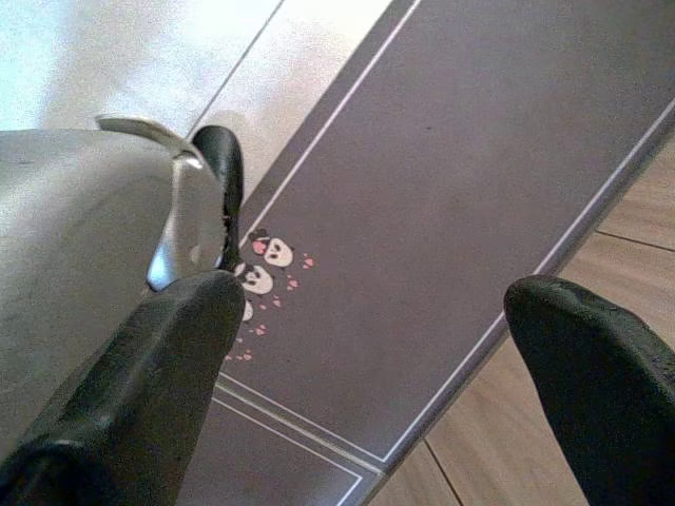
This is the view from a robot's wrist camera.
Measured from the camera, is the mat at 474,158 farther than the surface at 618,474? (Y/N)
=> Y
